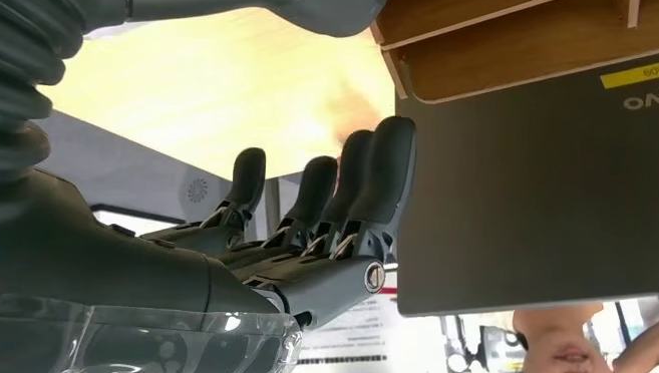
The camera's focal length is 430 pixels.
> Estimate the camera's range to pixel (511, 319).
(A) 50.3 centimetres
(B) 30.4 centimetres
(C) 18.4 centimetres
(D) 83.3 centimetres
(D) 83.3 centimetres
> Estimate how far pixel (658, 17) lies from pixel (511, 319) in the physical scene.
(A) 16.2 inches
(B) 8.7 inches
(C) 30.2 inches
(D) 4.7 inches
(C) 30.2 inches
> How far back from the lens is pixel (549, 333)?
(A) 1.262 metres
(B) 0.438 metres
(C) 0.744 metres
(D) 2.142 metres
(C) 0.744 metres
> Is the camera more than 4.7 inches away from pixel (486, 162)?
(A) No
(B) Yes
(B) Yes
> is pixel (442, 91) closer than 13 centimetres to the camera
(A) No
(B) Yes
(A) No
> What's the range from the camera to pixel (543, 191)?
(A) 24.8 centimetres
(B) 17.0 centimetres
(A) 24.8 centimetres
